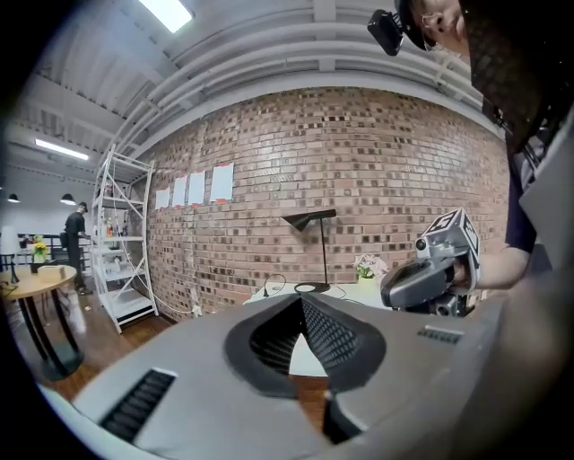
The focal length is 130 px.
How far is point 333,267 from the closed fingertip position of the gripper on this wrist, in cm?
77.3

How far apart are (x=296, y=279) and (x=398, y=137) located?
1.291 metres

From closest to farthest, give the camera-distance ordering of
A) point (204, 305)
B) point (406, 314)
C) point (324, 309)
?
1. point (406, 314)
2. point (324, 309)
3. point (204, 305)

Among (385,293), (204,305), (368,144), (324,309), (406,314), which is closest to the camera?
(406,314)

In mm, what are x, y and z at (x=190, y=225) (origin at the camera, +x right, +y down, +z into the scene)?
(-922, 5, 1003)

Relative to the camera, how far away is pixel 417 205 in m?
0.744

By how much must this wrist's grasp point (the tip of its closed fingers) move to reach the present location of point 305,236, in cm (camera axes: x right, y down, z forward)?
(4.8, 1.9, 74.5)

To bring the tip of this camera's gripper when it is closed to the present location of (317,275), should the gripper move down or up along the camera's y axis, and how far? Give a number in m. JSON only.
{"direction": "down", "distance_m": 0.267}

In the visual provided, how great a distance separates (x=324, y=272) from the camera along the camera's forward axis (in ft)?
2.713

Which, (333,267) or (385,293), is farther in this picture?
(333,267)

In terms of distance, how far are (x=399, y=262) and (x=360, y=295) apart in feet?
1.265

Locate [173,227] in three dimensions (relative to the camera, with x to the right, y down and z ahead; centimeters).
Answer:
(-118.4, 2.3, 104.0)

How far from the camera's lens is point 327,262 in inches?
32.53

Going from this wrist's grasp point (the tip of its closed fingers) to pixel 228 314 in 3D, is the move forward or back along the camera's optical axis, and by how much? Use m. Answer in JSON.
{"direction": "back", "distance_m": 0.044}

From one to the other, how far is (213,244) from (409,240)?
4.657ft

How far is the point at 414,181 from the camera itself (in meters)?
0.751

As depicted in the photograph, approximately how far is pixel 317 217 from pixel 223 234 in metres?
0.698

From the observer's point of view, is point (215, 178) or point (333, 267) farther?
point (215, 178)

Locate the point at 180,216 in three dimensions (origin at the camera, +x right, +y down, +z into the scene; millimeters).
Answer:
(-1071, -78, 1028)

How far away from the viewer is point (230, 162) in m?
0.965

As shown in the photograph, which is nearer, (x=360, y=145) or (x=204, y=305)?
(x=360, y=145)

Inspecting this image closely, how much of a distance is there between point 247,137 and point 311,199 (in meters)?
0.749

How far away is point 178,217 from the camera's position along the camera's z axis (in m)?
1.032

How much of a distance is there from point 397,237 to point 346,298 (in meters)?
0.520

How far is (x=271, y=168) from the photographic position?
908 millimetres

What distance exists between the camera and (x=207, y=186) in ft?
3.243

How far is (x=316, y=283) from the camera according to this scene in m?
0.806
